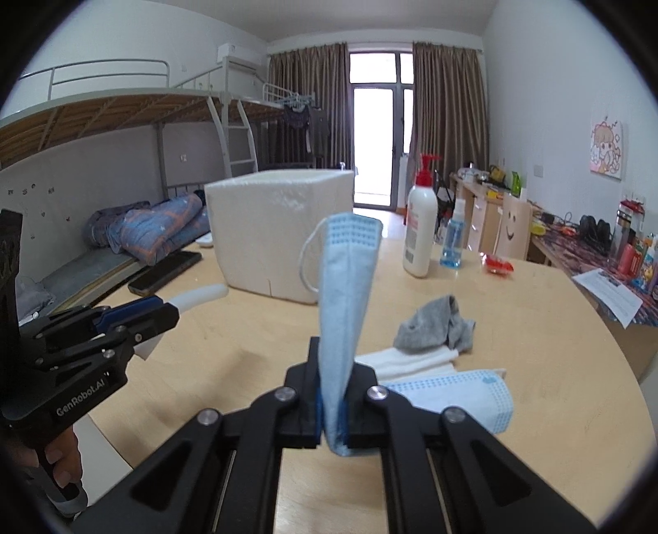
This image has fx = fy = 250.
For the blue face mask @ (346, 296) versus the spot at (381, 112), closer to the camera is the blue face mask @ (346, 296).
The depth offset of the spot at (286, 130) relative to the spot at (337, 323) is 10.9 ft.
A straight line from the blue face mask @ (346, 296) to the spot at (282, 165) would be 12.4 ft long.
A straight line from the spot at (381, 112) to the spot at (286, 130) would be 4.9 ft long.
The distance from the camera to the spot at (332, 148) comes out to 11.0 ft.
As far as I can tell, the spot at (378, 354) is 0.8 ft from the camera.
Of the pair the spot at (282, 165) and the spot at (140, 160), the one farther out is the spot at (282, 165).
